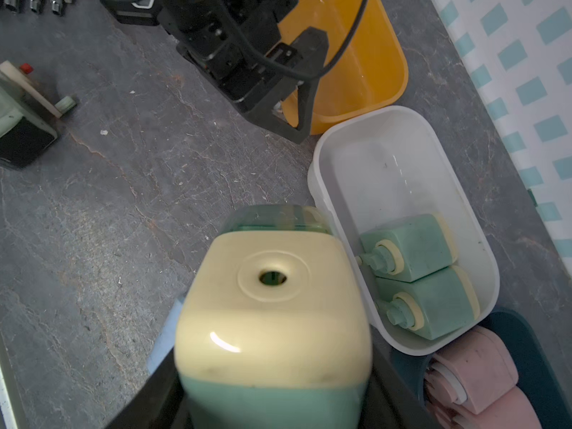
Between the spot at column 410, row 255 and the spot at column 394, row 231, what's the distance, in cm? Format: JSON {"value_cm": 2.8}
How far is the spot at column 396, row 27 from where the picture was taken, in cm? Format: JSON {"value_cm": 39.8}
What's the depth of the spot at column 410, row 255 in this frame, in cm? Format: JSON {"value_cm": 26.0}
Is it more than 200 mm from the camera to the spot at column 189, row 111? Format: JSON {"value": true}
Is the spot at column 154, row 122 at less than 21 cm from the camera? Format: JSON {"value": false}
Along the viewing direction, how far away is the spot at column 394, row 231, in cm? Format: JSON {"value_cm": 26.1}
